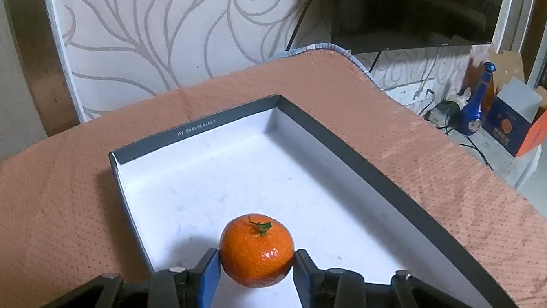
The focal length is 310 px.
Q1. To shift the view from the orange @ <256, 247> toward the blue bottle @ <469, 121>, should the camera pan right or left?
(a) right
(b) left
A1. a

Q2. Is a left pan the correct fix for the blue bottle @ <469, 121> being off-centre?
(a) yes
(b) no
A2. b

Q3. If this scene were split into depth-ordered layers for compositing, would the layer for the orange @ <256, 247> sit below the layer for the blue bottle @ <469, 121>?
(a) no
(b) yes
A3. a

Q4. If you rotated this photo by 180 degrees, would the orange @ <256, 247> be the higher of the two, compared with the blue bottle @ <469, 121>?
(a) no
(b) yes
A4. b

